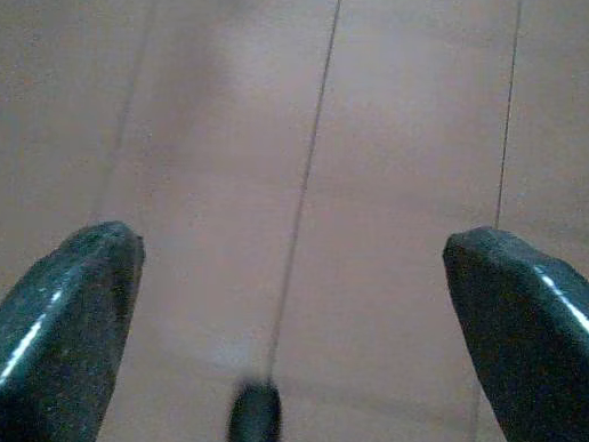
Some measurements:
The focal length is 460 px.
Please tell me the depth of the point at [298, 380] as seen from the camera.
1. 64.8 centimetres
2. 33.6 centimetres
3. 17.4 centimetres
1

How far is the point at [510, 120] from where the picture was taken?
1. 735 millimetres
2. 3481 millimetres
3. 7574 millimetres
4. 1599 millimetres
1

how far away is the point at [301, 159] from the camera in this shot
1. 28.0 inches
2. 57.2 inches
1

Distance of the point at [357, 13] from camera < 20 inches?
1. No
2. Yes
1

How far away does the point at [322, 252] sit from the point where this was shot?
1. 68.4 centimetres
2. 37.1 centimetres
1

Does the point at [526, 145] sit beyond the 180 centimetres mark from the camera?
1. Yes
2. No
2

